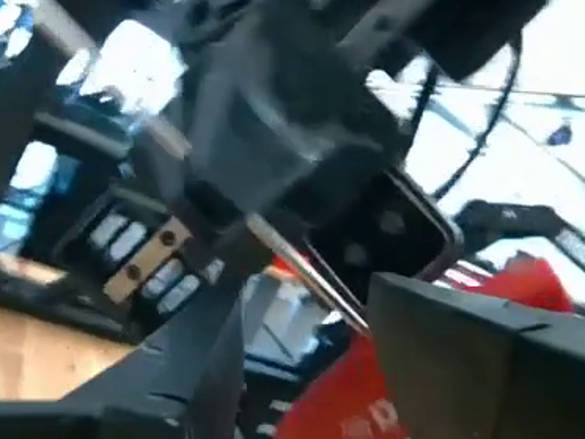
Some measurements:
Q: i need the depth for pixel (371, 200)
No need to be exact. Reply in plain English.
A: Depth: 202 millimetres.
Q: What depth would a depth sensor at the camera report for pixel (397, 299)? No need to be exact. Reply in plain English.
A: Approximately 91 millimetres.
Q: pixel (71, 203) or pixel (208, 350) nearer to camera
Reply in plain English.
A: Should be pixel (208, 350).
